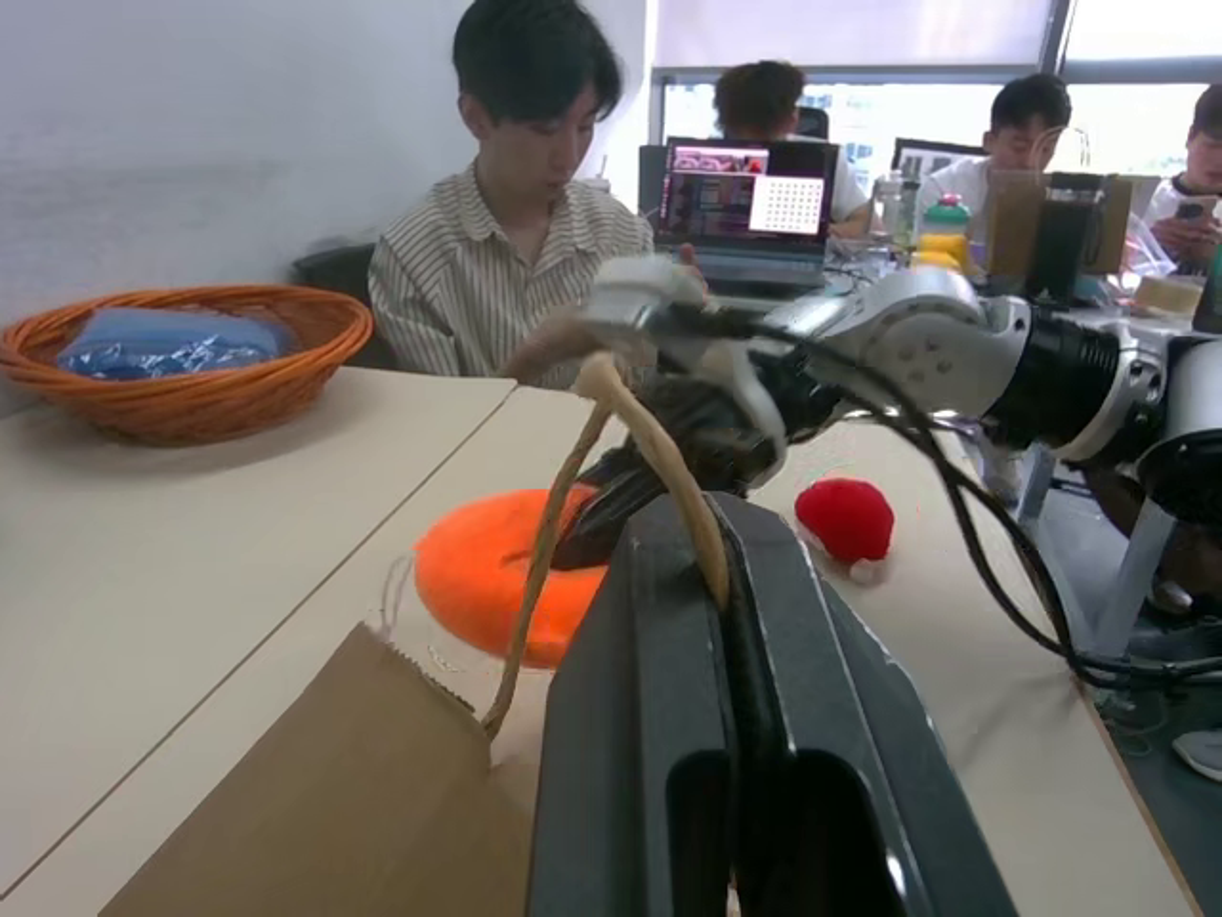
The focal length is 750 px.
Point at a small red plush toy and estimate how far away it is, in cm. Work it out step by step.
Pixel: (846, 514)
Edges: (813, 483), (885, 555)
Size in the image = sqrt((885 - 813)^2 + (555 - 483)^2) = 102 px
Physical size: about 6.3 cm
Distance = focal length * physical size / size in the image = 750 * 6.3 / 102 = 46.3 cm
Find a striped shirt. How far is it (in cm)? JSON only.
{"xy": [455, 295], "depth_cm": 96.3}
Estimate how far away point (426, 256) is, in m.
0.949
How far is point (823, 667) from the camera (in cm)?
6.2
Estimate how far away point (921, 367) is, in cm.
32.3
